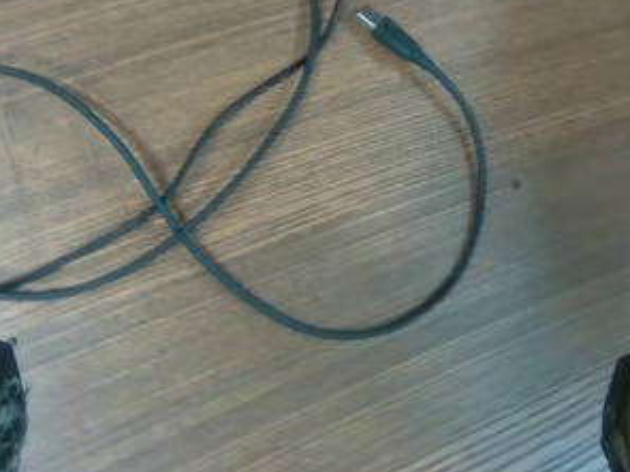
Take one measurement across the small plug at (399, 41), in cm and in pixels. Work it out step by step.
True size ≈ 4.5 cm
Opposite edges: (363, 10), (425, 65)
Size in the image = √((425 − 363)² + (65 − 10)²) = 83 px
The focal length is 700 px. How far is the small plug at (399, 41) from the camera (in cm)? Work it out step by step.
Depth = focal length × true size / size in the image = 700 × 4.5 / 83 = 38.0 cm
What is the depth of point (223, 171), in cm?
34.2
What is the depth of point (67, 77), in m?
0.330
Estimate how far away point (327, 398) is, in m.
0.334
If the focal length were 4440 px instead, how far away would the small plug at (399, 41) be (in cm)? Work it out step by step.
Depth = focal length × true size / size in the image = 4440 × 4.5 / 83 = 240.7 cm
